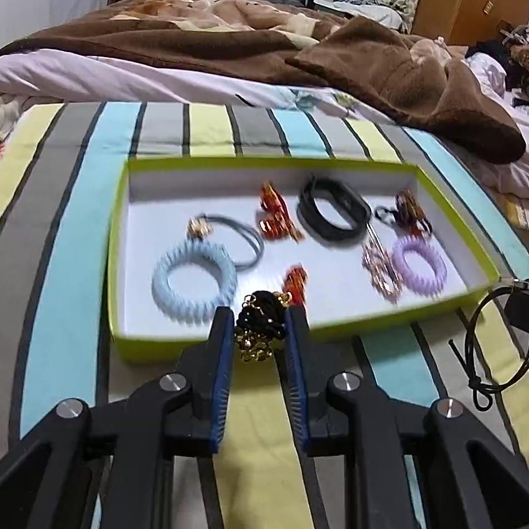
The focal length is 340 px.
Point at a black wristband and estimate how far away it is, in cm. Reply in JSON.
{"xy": [341, 195], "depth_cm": 29.1}
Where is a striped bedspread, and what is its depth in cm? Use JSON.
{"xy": [8, 326], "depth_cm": 16.3}
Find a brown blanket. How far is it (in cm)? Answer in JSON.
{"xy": [267, 43], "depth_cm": 70.8}
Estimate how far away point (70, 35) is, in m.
0.54
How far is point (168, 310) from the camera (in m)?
0.19
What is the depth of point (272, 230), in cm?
25.3
